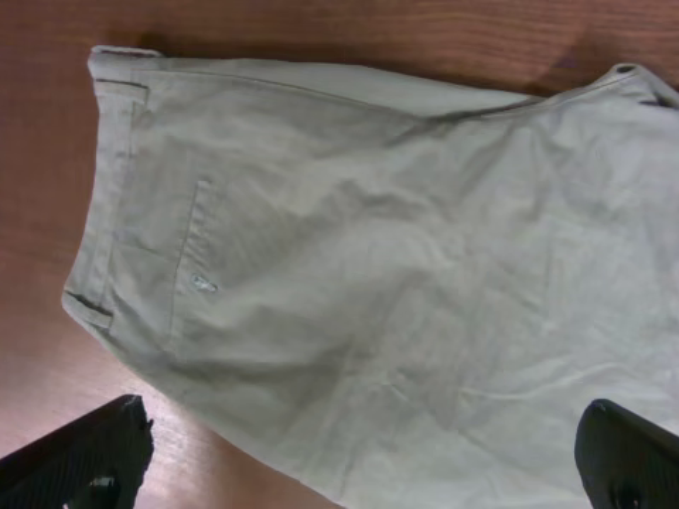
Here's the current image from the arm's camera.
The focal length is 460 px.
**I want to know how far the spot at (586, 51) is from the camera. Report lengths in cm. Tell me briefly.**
From the lens, the spot at (586, 51) is about 23.8cm away.

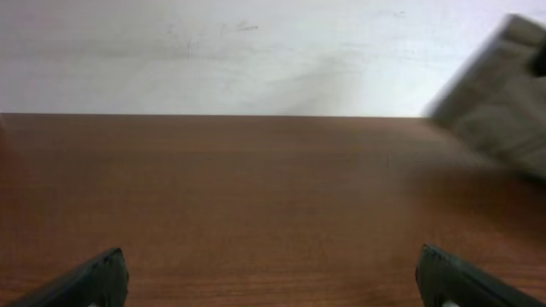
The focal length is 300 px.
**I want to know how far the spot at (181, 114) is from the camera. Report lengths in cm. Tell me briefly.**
From the lens, the spot at (181, 114) is about 63.1cm away.

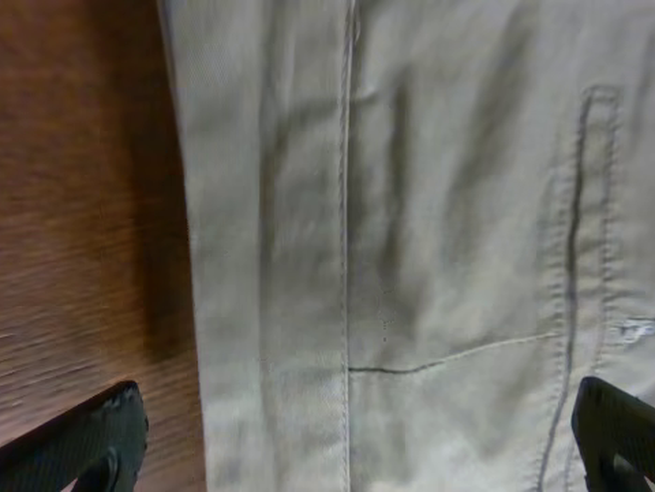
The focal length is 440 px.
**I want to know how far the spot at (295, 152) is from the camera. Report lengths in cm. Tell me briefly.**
From the lens, the spot at (295, 152) is about 10.5cm away.

